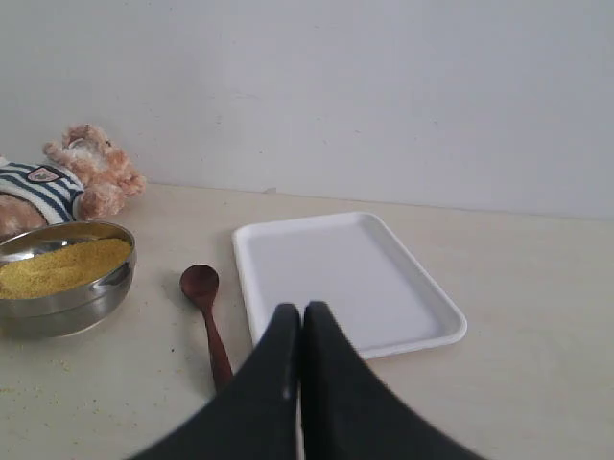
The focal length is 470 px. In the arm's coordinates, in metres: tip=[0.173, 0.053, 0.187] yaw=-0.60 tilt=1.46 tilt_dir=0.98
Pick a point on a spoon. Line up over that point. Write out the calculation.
Spoon: pixel (206, 315)
Going straight down, the gripper lands: below the image
Offset right in the image ≈ -0.098 m
Offset up in the image ≈ 0.272 m
Image right, in the arm's axes = (cos(yaw), sin(yaw)) = (cos(-0.60), sin(-0.60)) = (0.825, -0.565)
Image up, in the arm's axes = (-sin(yaw), cos(yaw)) = (0.565, 0.825)
Move = offset right * image right + offset up * image up = -0.098 * (0.825, -0.565) + 0.272 * (0.565, 0.825) = (0.073, 0.280) m
Goal = tip + move = (0.173, 0.053) + (0.073, 0.280) = (0.246, 0.333) m
Length of the move = sqrt(0.073^2 + 0.280^2) = 0.289 m
Lined up before moving (within 0.02 m)? 0.289 >= 0.02, so no
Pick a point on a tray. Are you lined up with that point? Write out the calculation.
Tray: pixel (335, 279)
Going straight down, the gripper lands: below the image
Offset right in the image ≈ 0.031 m
Offset up in the image ≈ 0.342 m
Image right, in the arm's axes = (cos(yaw), sin(yaw)) = (cos(-0.60), sin(-0.60)) = (0.825, -0.565)
Image up, in the arm's axes = (-sin(yaw), cos(yaw)) = (0.565, 0.825)
Move = offset right * image right + offset up * image up = 0.031 * (0.825, -0.565) + 0.342 * (0.565, 0.825) = (0.219, 0.265) m
Goal = tip + move = (0.173, 0.053) + (0.219, 0.265) = (0.392, 0.318) m
Length of the move = sqrt(0.219^2 + 0.265^2) = 0.344 m
Lined up (within 0.02 m)? 0.344 >= 0.02, so no
